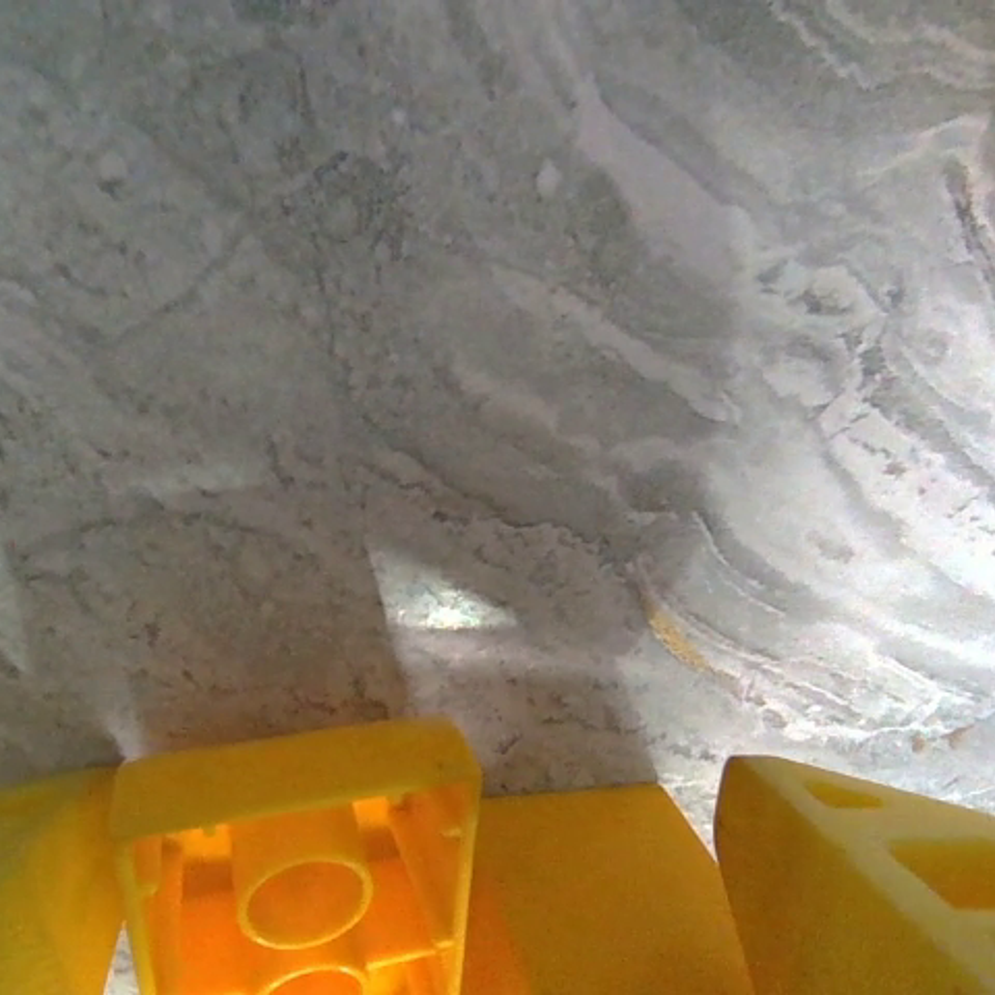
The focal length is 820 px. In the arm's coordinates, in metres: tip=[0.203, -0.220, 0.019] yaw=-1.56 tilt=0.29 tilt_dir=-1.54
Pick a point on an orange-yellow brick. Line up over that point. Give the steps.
Orange-yellow brick: at (295, 871)
Going straight down, the gripper lands at: (419, 804)
Error right in the image ≈ -0.016 m
Error up in the image ≈ 0.001 m
Image right, in the arm's axes = (cos(yaw), sin(yaw)) = (cos(-1.56), sin(-1.56)) = (0.011, -1.000)
Image up, in the arm's axes = (-sin(yaw), cos(yaw)) = (1.000, 0.011)
Move = error right × image right + error up × image up = -0.016 × (0.011, -1.000) + 0.001 × (1.000, 0.011) = (0.001, 0.016) m
Goal = tip + move = (0.203, -0.220) + (0.001, 0.016) = (0.204, -0.204) m
Length of the move = √(0.001² + 0.016²) = 0.016 m
Lined up to begin with (within 0.02 m)? 0.016 < 0.02, so yes
